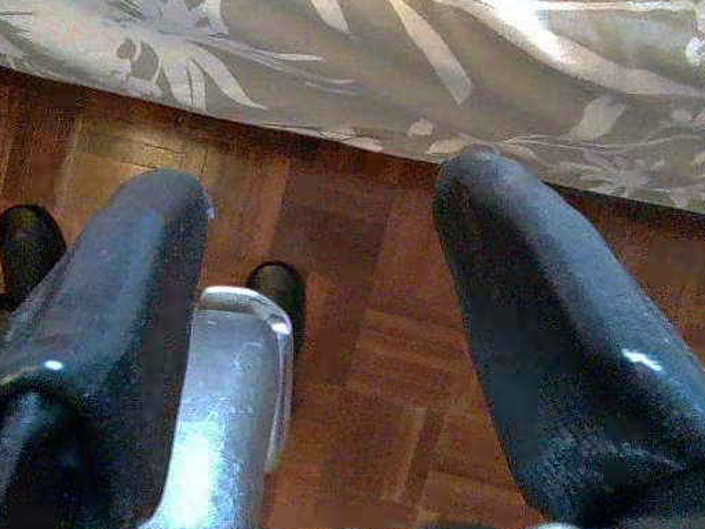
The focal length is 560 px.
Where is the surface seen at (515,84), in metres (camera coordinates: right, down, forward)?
(0.100, -0.111, 0.346)

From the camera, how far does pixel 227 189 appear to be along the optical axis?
2.140 feet

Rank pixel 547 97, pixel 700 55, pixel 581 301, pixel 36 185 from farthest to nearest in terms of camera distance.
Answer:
pixel 36 185 > pixel 547 97 > pixel 700 55 > pixel 581 301

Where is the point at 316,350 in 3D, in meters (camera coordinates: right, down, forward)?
(-0.047, 0.107, 0.681)

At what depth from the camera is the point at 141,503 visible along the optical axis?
6.5 cm

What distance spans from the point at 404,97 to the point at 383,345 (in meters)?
0.375

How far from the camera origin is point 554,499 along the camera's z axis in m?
0.069

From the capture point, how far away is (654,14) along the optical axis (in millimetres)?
284

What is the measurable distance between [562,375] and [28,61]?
1.665 feet

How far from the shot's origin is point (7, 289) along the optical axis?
604 millimetres

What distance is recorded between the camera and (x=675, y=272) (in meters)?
0.696

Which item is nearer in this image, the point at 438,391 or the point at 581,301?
the point at 581,301

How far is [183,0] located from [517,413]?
0.326m

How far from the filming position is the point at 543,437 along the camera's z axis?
0.069 metres

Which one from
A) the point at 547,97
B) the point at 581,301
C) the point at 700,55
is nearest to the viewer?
the point at 581,301

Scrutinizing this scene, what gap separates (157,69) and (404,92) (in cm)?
18.4

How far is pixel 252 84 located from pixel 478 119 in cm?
16.3

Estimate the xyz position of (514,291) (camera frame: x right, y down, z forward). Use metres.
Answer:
(0.021, 0.004, 0.073)

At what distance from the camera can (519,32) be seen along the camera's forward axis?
29.9 centimetres

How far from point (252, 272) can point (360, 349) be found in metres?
0.163

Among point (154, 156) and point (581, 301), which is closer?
point (581, 301)

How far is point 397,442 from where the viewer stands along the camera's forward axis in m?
0.700

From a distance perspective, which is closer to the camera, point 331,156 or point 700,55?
point 700,55
